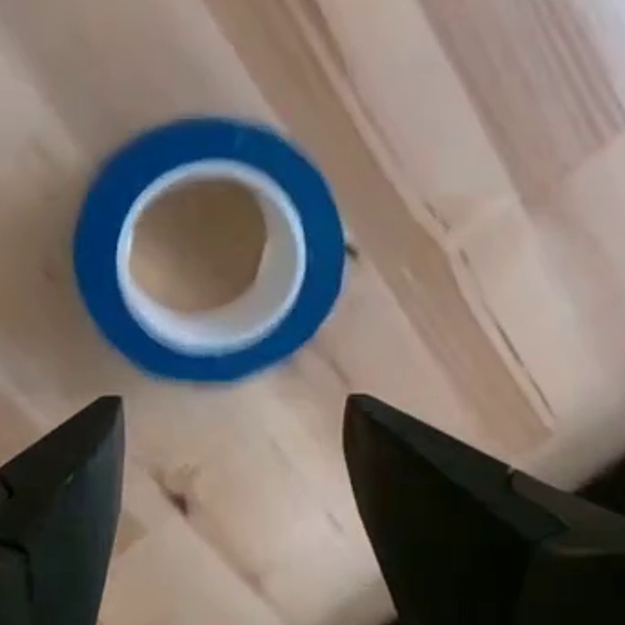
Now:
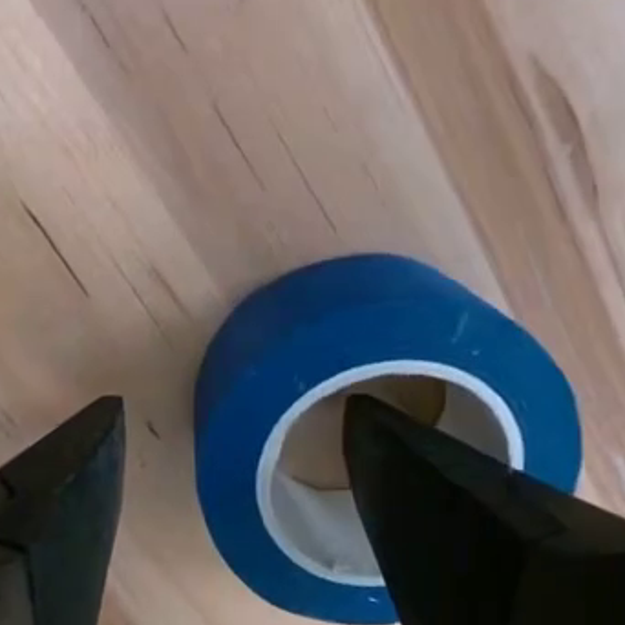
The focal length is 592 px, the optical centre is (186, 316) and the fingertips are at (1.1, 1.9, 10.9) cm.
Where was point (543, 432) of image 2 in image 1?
[313, 219]
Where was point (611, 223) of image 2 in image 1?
[357, 79]
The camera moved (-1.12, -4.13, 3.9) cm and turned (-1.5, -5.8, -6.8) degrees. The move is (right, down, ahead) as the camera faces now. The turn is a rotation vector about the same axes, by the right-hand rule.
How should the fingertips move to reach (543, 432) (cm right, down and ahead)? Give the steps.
Same point in image 1: (313, 219)
Lens distortion: small
Corrected for the turn = (313, 219) rotated by (1.5, 5.8, 6.8) degrees = (390, 220)
Shift in y = 220 - 432 = -212 px
Pixels from centre = 220 - 316 = -96 px
Depth = (focal length * move down - pixels from centre * move ahead) / shift = (592 * (-4.13) - (-96) * 3.9) / (-212) = (-2444.96 - (-374.4)) / (-212) = -2070.56 / (-212) = 9.8 cm
Right of the camera = (x - centre x) * depth / focal length = (543 - 186) * 9.8 / 592 = 5.9 cm
Down from the camera = (y - centre y) * depth / focal length = (432 - 316) * 9.8 / 592 = 1.9 cm
Offset = (right, down, depth) - fingertips = (5.9, 1.9, 9.8) - (1.1, 1.9, 10.9) = (4.8, 0.0, -1.1) cm
Between the fingers? maybe
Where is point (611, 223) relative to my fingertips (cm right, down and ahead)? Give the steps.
Same point in image 1: (357, 79)
Lens distortion: small
Corrected for the turn = (357, 79) rotated by (1.5, 5.8, 6.8) degrees = (456, 78)
Shift in x = 456 - 611 = -155 px
Pixels from centre = 456 - 186 = 270 px
Depth = (focal length * move right - pixels from centre * move ahead) / shift = (592 * (-1.12) - 270 * 3.9) / (-155) = (-663.04 - 1053) / (-155) = -1716.04 / (-155) = 11.1 cm
Right of the camera = (x - centre x) * depth / focal length = (611 - 186) * 11.1 / 592 = 8.0 cm
Down from the camera = (y - centre y) * depth / focal length = (223 - 316) * 11.1 / 592 = -1.7 cm
Offset = (right, down, depth) - fingertips = (8.0, -1.7, 11.1) - (1.1, 1.9, 10.9) = (6.9, -3.6, 0.2) cm
Between the fingers? no
